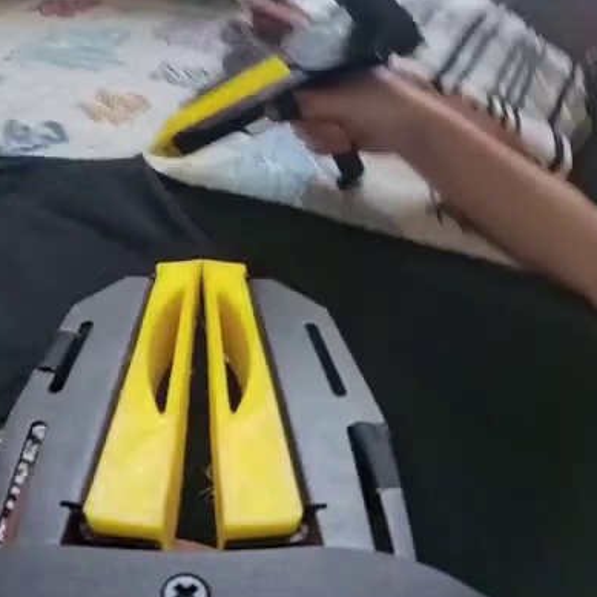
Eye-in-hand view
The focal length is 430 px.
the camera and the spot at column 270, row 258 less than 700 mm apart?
yes
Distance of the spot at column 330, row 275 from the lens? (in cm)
Its depth is about 34.2 cm.
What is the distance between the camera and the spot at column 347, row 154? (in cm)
It's 36.3 cm away.
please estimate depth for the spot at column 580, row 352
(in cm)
I'd say 36.0 cm.
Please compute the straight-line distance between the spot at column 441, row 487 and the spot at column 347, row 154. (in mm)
268 mm
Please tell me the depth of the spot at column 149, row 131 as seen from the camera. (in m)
0.431 m.
